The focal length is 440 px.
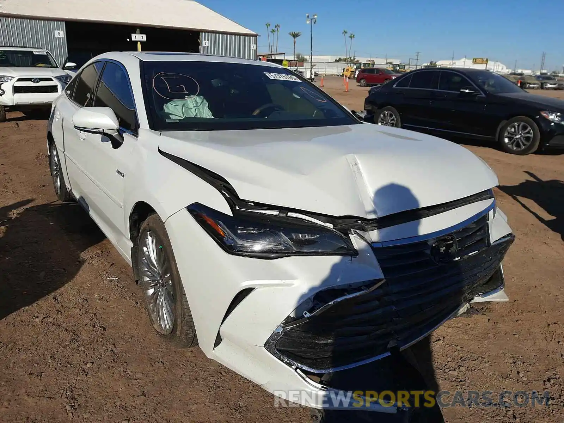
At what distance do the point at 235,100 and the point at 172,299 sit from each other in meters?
1.48

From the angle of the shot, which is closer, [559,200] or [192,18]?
[559,200]

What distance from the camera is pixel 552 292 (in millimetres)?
3365

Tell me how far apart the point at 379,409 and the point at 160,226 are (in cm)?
137

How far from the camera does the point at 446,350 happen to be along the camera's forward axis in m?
2.62

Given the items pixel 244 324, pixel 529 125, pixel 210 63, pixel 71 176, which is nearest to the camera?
pixel 244 324

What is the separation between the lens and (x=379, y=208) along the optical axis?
1927 millimetres

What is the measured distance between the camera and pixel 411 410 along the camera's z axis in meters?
2.08

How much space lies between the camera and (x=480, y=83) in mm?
8898

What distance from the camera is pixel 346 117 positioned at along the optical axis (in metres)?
3.44

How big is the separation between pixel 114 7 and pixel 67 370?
1135 inches

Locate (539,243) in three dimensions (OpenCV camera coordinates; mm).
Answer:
(2538, 311, 4332)

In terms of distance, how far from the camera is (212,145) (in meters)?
2.32

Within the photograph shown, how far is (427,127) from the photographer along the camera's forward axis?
9484mm

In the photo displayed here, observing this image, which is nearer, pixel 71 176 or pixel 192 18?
pixel 71 176

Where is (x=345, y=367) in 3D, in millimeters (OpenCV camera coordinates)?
(263, 647, 1819)

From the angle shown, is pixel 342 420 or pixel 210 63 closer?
pixel 342 420

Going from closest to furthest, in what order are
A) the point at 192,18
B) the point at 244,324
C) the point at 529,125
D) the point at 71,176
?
1. the point at 244,324
2. the point at 71,176
3. the point at 529,125
4. the point at 192,18

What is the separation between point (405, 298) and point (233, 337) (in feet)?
2.50

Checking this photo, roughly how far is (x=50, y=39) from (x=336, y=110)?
977 inches

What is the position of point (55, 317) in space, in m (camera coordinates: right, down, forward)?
(-1.48, 0.69, 2.87)

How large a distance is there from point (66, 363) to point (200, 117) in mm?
1643

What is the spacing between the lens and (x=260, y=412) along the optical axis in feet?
7.03
